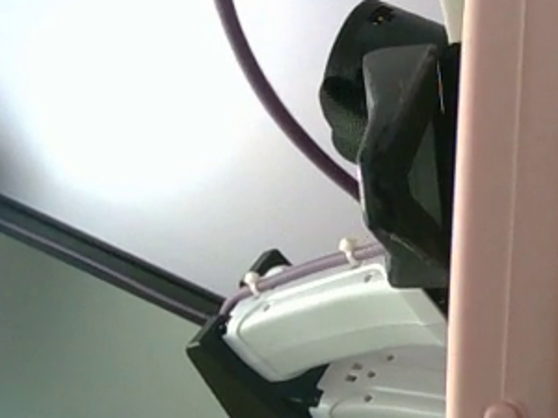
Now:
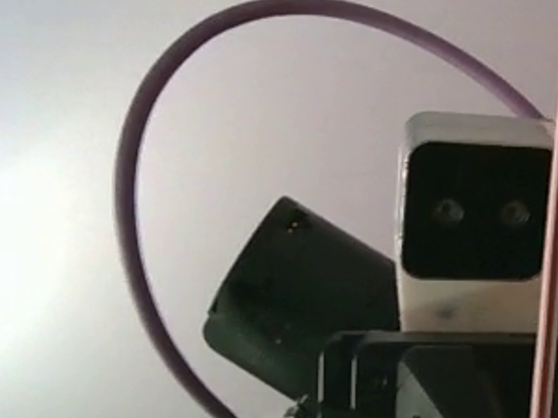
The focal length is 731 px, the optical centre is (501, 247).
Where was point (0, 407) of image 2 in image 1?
[178, 196]
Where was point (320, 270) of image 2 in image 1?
moved
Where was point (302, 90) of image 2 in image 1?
out of view
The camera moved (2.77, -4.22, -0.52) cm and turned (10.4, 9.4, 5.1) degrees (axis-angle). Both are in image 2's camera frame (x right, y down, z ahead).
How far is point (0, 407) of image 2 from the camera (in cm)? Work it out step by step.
Same point in image 1: (178, 196)
Lens distortion: too large to triangulate
Estimated depth ≈ 71.9 cm
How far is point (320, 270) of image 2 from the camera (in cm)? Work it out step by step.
Same point in image 1: it moved, so can't triangulate
Estimated depth ≈ 28.6 cm
